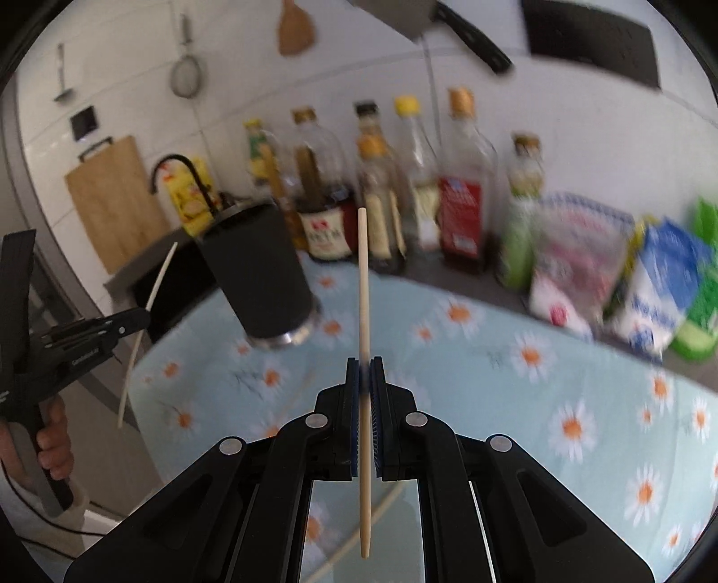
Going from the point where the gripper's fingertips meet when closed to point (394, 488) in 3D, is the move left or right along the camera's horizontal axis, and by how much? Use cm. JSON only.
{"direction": "right", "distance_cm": 3.0}

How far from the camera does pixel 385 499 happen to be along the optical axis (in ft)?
0.613

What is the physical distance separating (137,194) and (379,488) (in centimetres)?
92.3

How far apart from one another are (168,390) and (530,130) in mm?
592

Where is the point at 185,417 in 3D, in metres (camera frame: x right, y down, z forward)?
(-0.218, 0.150, 0.275)

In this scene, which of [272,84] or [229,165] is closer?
[272,84]

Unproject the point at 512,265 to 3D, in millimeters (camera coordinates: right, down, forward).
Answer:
(200, -42, 318)

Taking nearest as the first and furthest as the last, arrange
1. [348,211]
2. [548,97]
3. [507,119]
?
[548,97] < [507,119] < [348,211]

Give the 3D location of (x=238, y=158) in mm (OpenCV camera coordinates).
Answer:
(-342, -398, 662)

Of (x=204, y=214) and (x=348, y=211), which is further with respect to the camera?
(x=204, y=214)

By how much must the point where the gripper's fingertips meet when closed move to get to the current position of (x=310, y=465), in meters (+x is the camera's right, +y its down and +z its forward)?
(-0.014, 0.011, -0.062)

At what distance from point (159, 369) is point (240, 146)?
595 mm

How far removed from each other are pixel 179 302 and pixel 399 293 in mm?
739

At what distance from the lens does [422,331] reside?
12.63 inches

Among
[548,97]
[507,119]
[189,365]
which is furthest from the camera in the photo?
[189,365]

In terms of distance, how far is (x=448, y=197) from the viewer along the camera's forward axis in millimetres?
323

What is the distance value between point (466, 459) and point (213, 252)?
0.287m

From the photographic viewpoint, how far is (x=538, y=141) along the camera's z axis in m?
0.217

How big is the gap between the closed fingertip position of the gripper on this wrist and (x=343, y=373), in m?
0.175

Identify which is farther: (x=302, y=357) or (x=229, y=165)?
(x=229, y=165)

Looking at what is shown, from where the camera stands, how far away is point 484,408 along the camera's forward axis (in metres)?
0.232

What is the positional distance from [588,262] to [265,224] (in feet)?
1.143

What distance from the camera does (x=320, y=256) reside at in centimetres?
45.4

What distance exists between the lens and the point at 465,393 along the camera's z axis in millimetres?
250

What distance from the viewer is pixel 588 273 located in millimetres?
224

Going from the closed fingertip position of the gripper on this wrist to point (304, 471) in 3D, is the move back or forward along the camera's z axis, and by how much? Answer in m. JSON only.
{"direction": "back", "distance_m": 0.070}

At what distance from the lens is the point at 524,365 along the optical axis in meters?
0.253
